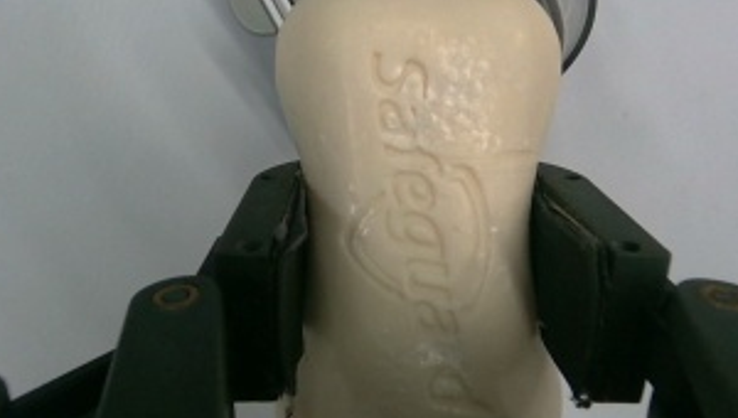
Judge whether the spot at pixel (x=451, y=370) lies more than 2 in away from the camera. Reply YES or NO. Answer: YES
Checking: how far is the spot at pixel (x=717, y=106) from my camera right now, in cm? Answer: 21.1 cm
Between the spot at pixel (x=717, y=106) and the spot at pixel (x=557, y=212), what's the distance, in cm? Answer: 17.4 cm
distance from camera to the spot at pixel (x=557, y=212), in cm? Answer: 8.3 cm
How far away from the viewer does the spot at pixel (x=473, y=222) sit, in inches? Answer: 3.1 in
